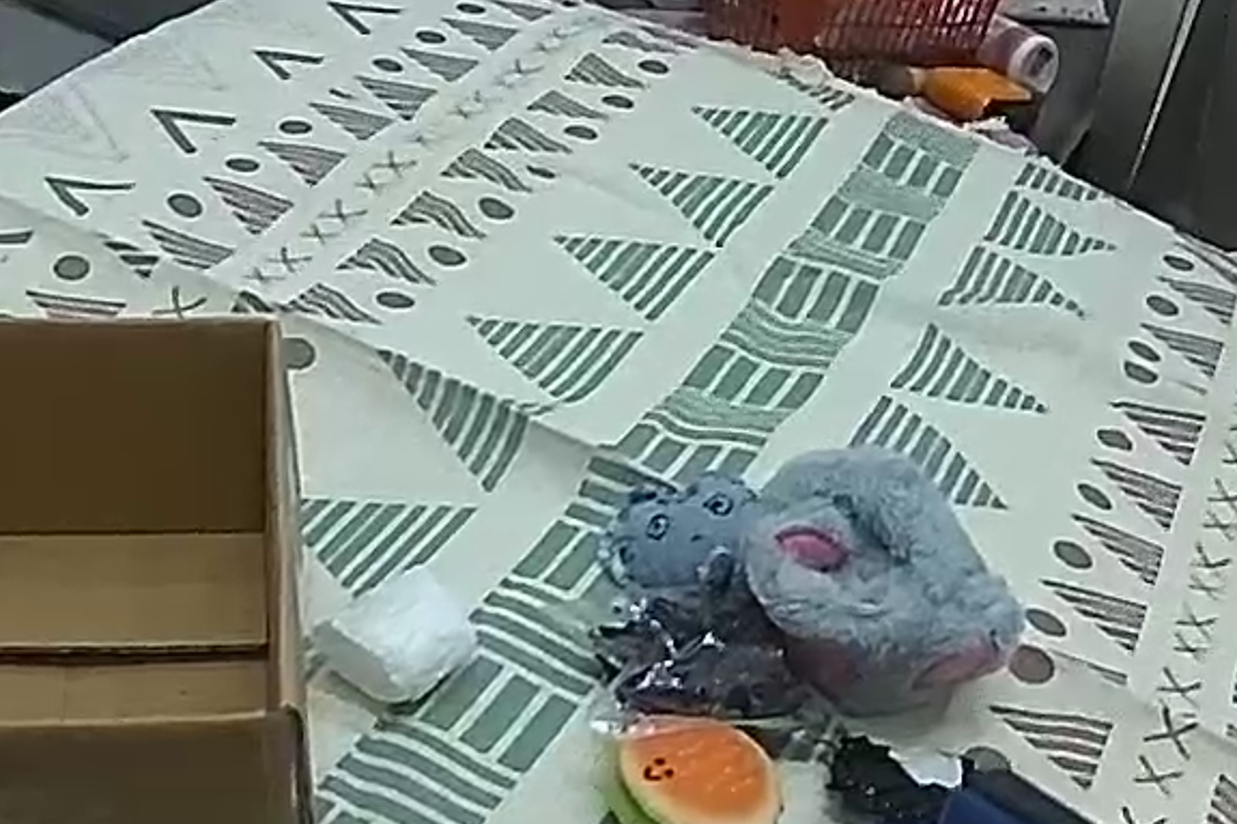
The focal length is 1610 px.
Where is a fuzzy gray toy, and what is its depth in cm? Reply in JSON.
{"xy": [863, 564], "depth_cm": 54.0}
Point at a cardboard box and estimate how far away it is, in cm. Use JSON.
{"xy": [26, 594], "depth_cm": 57.4}
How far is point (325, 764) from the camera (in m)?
0.522
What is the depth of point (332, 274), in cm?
75.6
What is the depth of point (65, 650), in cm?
55.0
